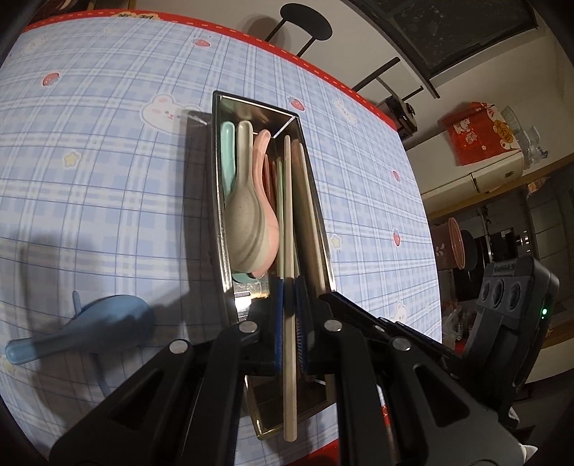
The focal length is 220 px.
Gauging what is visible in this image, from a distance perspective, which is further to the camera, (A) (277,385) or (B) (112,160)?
(A) (277,385)

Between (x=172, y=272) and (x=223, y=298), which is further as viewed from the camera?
(x=172, y=272)

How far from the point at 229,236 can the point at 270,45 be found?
397 mm

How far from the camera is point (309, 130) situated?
0.954ft

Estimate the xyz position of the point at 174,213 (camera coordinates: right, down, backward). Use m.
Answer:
(-0.090, -0.013, -0.159)

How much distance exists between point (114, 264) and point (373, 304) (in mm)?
291

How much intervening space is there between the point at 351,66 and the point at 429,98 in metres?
0.717

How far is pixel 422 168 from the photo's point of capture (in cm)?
153.5

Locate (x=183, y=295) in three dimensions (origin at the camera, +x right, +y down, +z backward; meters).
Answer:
(-0.077, 0.049, -0.147)

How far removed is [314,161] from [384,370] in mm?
253

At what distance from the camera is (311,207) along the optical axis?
0.638ft

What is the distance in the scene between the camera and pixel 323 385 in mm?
168

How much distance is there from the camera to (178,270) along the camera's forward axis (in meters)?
0.150

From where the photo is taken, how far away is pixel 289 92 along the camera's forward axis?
0.967 feet

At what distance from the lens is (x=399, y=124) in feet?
3.405

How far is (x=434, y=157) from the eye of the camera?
4.696 ft

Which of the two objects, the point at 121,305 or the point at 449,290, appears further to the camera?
the point at 449,290
